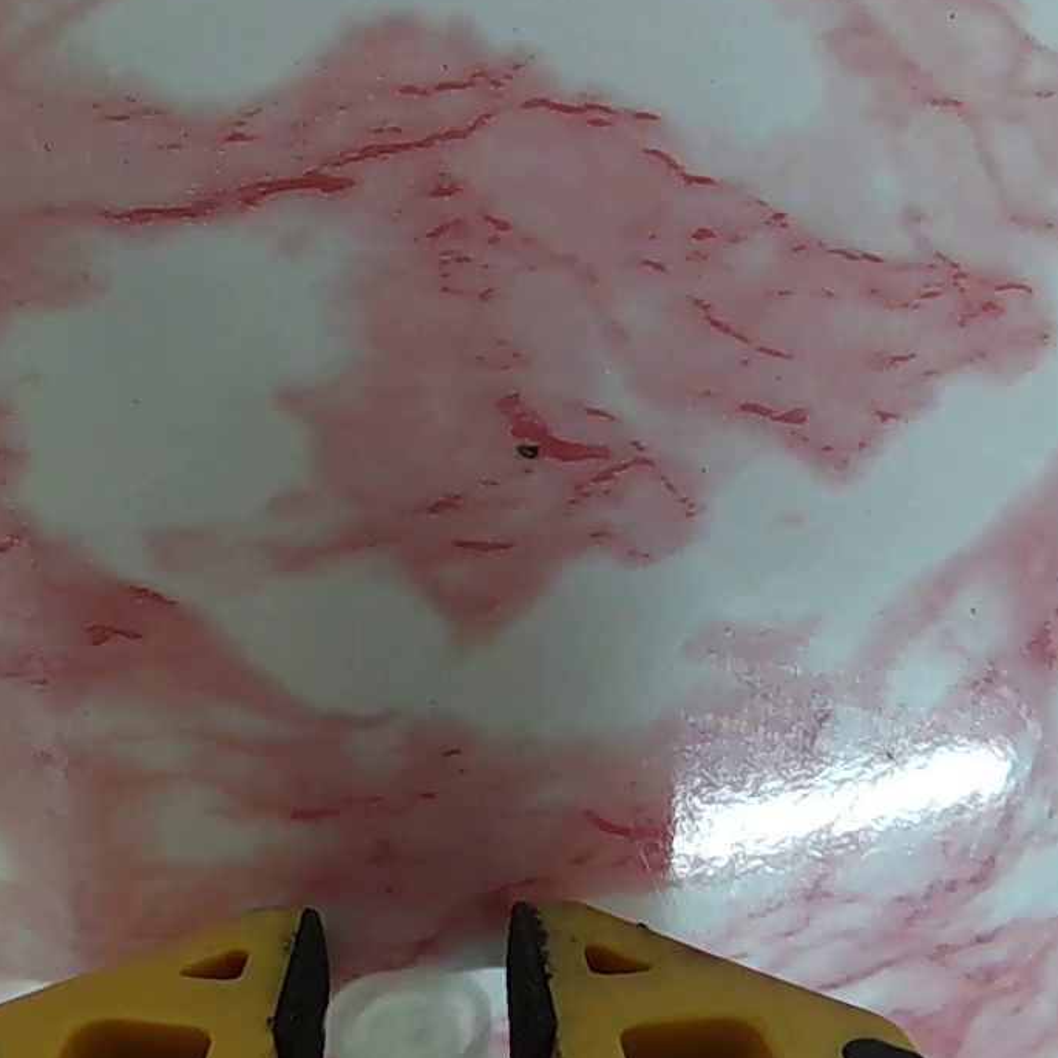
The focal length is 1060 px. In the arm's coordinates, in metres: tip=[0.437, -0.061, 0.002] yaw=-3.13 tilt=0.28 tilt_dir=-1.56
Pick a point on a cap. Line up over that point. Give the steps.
Cap: at (414, 1030)
Spot straight below the gripper: (353, 912)
Gap right in the picture ≈ 0.006 m
Gap up in the picture ≈ -0.014 m
Picture right, in the arm's axes = (cos(yaw), sin(yaw)) = (cos(-3.13), sin(-3.13)) = (-1.000, -0.012)
Picture up, in the arm's axes = (-sin(yaw), cos(yaw)) = (0.012, -1.000)
Move = gap right × picture right + gap up × picture up = 0.006 × (-1.000, -0.012) + (-0.014) × (0.012, -1.000) = (-0.006, 0.014) m
Target = tip + move = (0.437, -0.061) + (-0.006, 0.014) = (0.431, -0.047) m
Distance to move = √((-0.006)² + 0.014²) = 0.015 m
Already lined up (within 0.02 m)? 0.015 < 0.02, so yes
